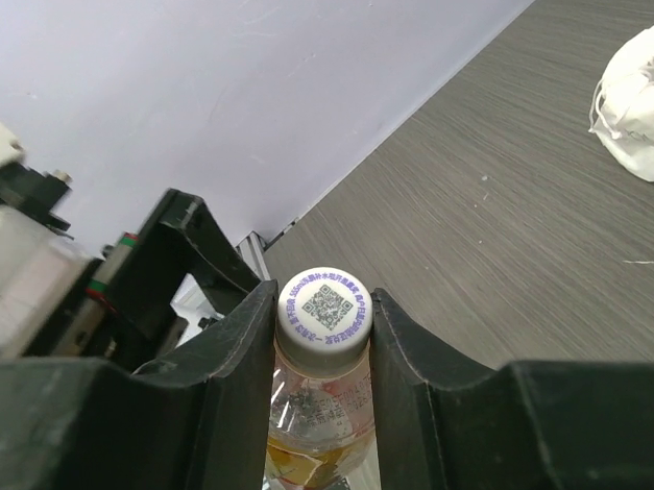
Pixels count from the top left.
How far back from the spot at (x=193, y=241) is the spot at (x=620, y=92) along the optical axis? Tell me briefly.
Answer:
The spot at (x=620, y=92) sits 6.8 inches further back.
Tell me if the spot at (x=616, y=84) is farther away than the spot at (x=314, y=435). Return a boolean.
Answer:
true
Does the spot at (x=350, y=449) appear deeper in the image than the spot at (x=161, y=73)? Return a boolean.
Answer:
false
